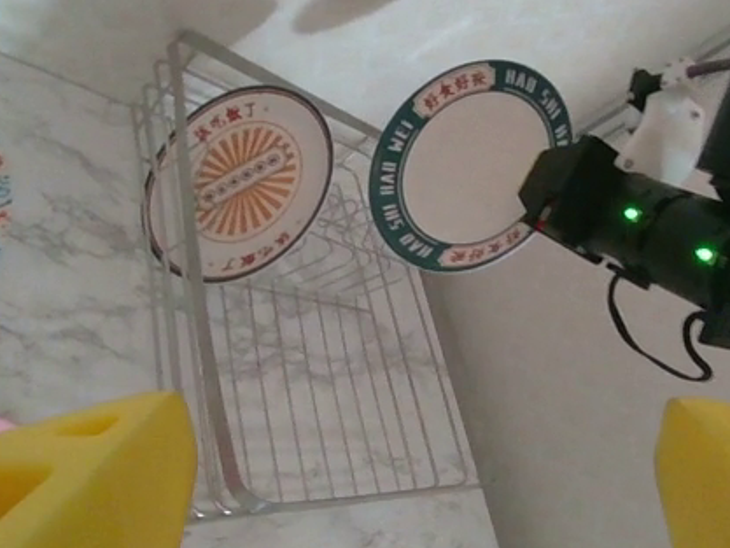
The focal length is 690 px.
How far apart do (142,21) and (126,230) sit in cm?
17.7

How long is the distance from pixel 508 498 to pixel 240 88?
0.583 metres

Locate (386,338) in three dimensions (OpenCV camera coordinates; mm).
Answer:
(26, 75, 816)

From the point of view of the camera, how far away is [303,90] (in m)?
0.696

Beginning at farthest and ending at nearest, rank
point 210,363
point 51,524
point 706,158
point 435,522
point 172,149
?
point 435,522, point 172,149, point 210,363, point 706,158, point 51,524

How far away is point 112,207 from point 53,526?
56.7 cm

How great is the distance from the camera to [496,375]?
2.971ft

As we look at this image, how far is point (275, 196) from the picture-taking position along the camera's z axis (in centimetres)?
56.6

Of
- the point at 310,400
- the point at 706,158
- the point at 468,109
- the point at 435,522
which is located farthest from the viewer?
the point at 435,522

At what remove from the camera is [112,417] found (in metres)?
0.087

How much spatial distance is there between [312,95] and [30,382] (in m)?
0.380

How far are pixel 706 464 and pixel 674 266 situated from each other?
29.5 cm

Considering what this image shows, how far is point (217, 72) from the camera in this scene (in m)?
0.644

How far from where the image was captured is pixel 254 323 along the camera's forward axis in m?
0.663

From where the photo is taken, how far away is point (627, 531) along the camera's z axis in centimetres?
76.0

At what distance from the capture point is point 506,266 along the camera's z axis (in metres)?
0.925

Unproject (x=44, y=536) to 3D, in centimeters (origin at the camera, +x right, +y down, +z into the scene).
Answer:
(-2.9, 2.3, 6.6)

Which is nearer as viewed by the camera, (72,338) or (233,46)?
(72,338)

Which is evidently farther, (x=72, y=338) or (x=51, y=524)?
(x=72, y=338)

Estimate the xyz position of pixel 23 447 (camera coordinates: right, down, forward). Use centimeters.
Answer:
(-3.7, 1.9, 7.9)

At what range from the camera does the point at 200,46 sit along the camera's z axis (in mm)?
610

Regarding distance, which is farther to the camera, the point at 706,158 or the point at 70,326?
the point at 70,326

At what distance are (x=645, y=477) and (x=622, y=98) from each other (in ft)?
1.473
